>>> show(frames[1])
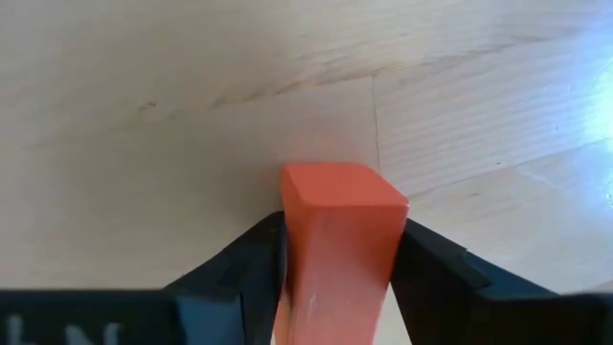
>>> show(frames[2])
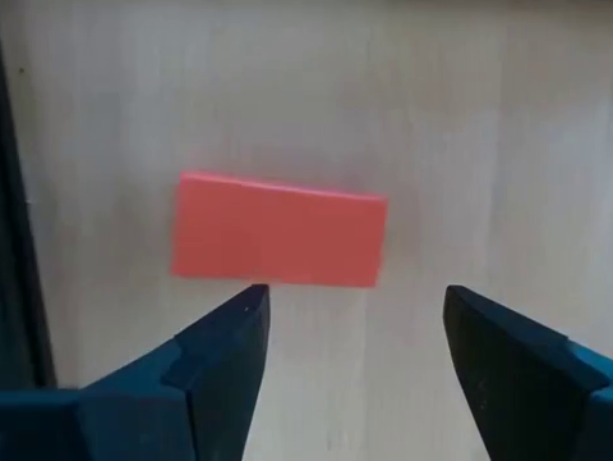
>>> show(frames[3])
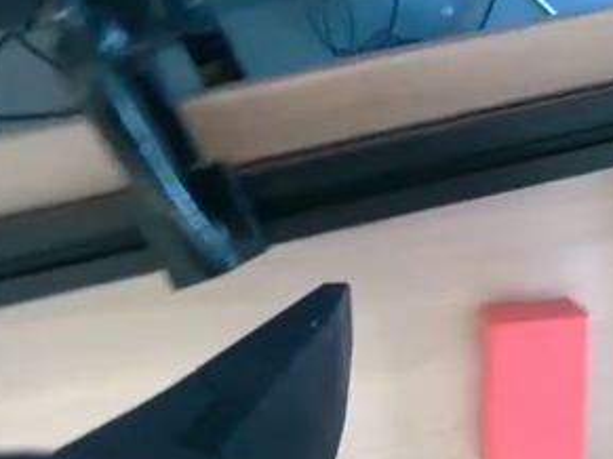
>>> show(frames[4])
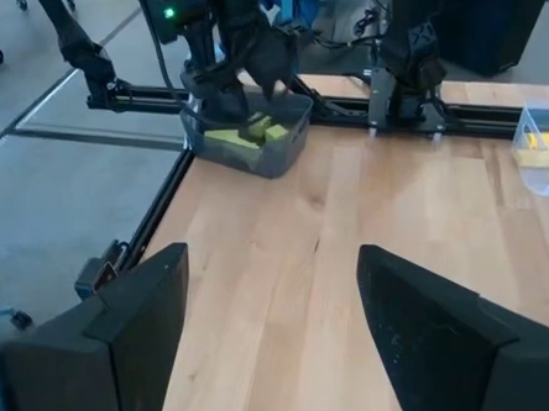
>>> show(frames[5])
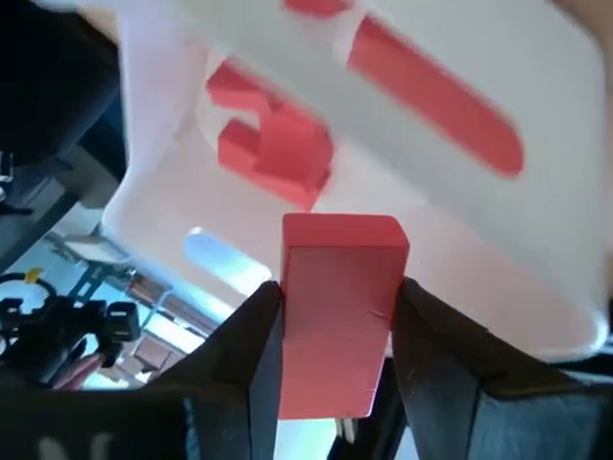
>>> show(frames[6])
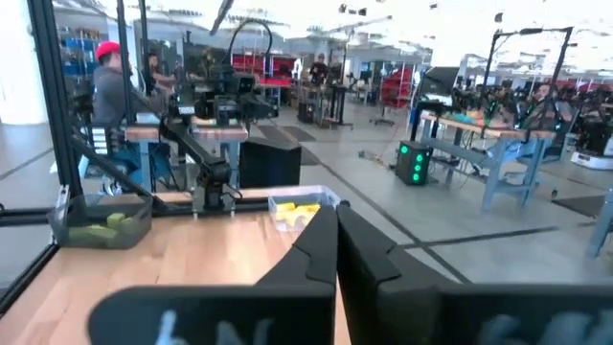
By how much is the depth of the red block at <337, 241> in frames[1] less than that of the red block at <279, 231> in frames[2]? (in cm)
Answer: 3.6cm.
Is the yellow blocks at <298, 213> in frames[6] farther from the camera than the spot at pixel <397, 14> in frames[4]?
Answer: Yep.
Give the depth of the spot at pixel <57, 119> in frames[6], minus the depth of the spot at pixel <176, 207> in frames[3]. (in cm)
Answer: 59.9cm.
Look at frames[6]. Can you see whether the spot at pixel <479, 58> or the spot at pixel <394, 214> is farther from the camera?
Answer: The spot at pixel <479, 58>.
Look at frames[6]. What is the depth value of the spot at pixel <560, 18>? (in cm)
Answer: 439.3cm.
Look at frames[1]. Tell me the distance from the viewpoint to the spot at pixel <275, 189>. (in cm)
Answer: 9.9cm.
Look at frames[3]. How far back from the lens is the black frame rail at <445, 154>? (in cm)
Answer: 16.6cm.
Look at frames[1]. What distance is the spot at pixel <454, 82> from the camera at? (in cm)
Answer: 10.0cm.
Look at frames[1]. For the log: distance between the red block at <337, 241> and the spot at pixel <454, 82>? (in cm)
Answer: 6.5cm.
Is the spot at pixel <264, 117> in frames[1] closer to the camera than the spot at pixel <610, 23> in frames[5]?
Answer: Yep.
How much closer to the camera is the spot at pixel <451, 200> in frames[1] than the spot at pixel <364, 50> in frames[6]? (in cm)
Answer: 525.1cm.
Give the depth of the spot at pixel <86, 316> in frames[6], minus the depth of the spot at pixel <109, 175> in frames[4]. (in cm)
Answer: -126.7cm.
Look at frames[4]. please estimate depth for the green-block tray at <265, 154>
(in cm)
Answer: 63.0cm.
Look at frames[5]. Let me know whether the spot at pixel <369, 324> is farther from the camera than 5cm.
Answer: Yep.
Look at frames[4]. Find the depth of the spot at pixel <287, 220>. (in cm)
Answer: 59.7cm.
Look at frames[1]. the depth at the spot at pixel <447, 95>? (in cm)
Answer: 10.2cm.
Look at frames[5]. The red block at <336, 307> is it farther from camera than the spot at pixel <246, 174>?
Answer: Nope.
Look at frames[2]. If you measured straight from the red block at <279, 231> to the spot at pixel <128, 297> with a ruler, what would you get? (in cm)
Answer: 5.2cm.
